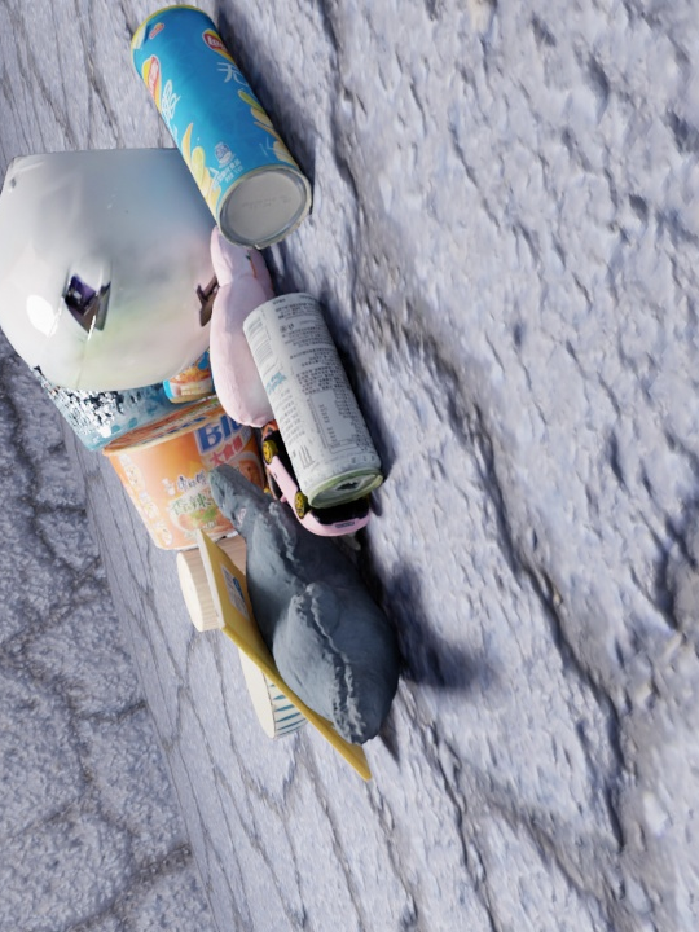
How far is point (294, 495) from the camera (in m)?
0.876
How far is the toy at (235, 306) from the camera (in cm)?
93.2
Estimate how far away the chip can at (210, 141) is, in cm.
87.2
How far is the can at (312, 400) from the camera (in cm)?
84.0
